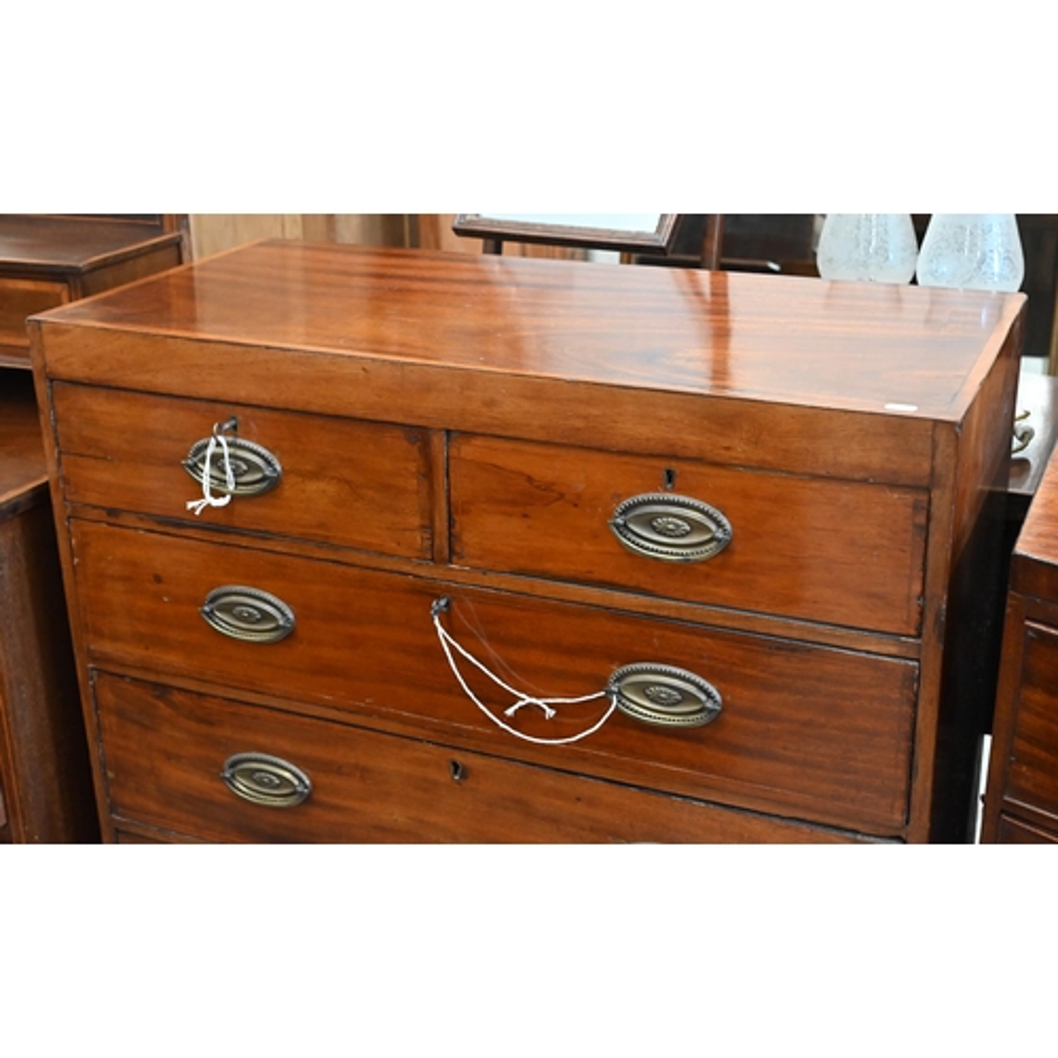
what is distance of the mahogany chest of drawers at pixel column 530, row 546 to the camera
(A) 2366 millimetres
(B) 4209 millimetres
(A)
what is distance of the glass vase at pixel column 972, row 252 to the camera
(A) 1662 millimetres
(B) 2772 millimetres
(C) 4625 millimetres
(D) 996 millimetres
(B)
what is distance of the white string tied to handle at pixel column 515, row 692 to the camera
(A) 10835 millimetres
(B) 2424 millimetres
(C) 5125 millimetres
(B)
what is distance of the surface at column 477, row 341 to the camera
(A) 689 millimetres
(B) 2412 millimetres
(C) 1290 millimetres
(B)
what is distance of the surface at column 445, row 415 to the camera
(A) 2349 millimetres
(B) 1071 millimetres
(A)
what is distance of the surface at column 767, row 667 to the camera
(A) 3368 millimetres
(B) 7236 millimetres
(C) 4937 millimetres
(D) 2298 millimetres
(D)
